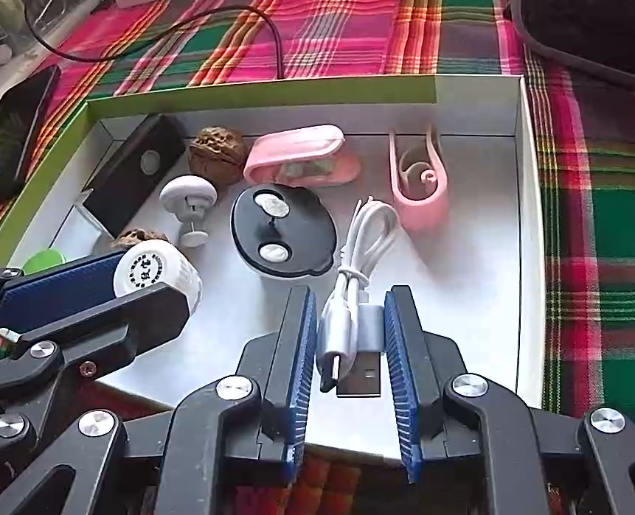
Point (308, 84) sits 19.1 centimetres from the camera.
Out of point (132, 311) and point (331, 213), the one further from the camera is point (331, 213).
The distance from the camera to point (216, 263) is 19.3 centimetres.
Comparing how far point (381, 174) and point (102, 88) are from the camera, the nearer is point (381, 174).
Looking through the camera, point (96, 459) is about 6.4 centimetres away.
